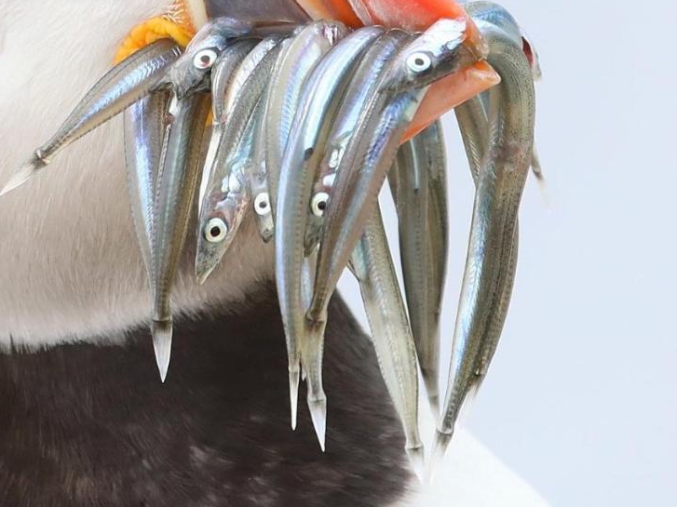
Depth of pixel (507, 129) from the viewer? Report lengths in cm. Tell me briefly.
Looks like 26.2 cm.
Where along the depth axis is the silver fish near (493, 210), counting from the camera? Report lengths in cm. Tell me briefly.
Approximately 26.3 cm.
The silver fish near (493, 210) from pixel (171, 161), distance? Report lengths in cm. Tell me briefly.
They're about 3.6 cm apart.
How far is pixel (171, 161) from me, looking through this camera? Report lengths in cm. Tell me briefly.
I'd say 26.1 cm.
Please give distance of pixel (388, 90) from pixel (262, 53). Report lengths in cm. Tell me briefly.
Just about 1.7 cm.
